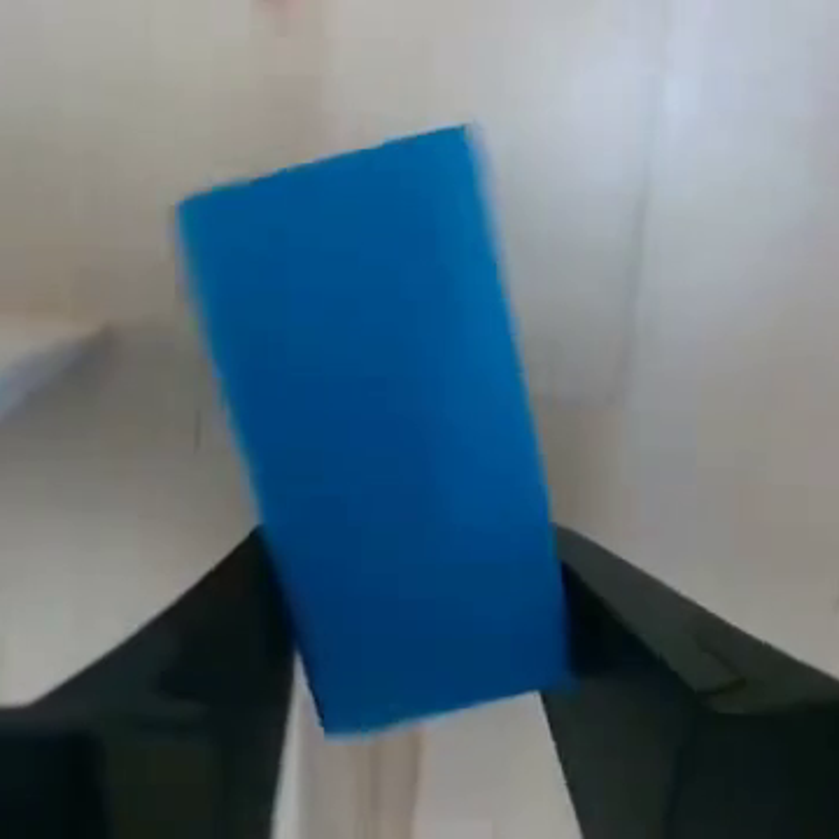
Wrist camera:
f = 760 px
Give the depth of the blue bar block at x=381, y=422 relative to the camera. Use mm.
81
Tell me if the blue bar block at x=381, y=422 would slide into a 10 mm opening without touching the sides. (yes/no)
No
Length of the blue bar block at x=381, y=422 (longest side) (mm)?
61
